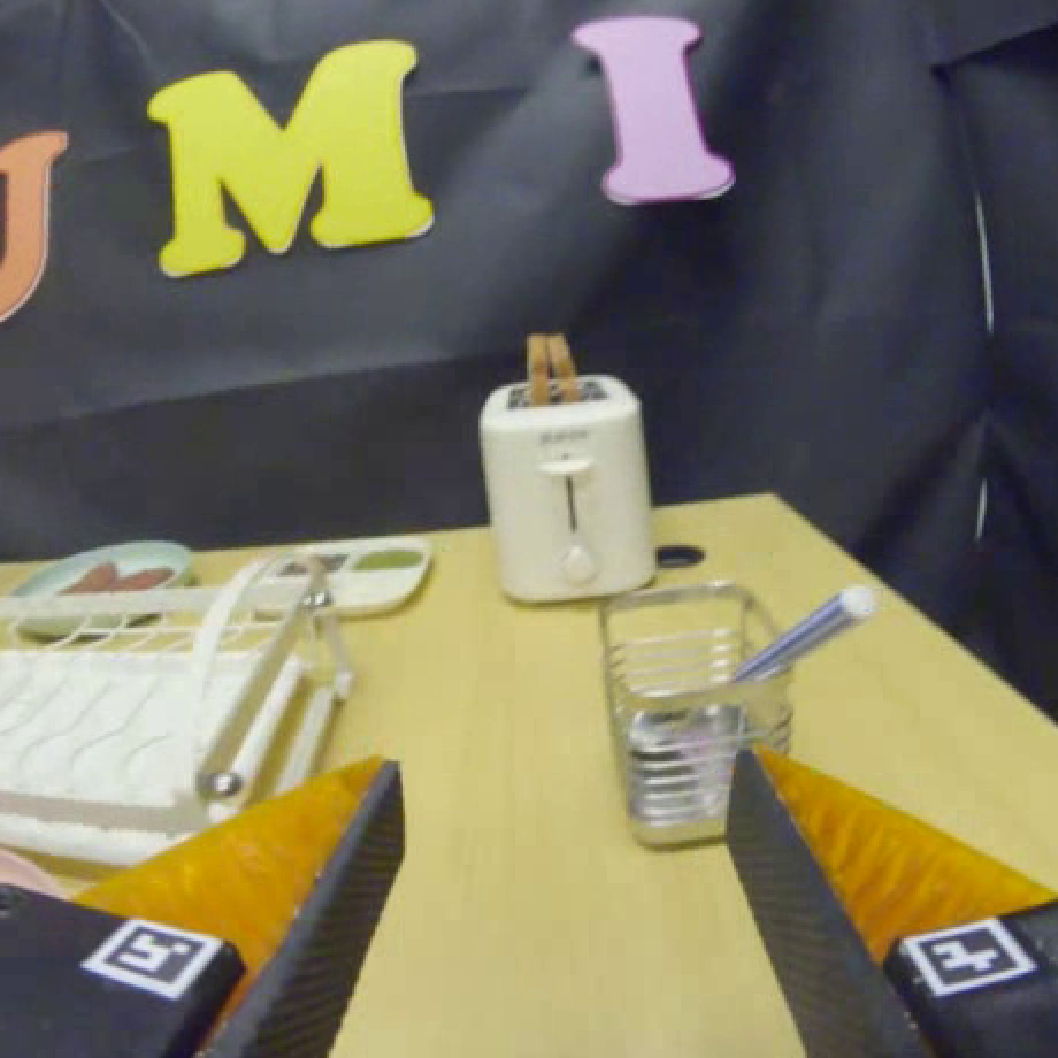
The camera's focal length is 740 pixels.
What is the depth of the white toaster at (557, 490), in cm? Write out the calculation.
Physical span ≈ 11.8 cm
Opposite edges: (489, 500), (648, 478)
Apparent span = √((648 − 489)² + (500 − 478)²) = 161 px
Distance = focal length × physical span ÷ apparent span = 740 × 11.8 ÷ 161 = 54.2 cm
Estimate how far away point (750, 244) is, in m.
0.849
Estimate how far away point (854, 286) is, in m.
0.867
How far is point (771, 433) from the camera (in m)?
0.901
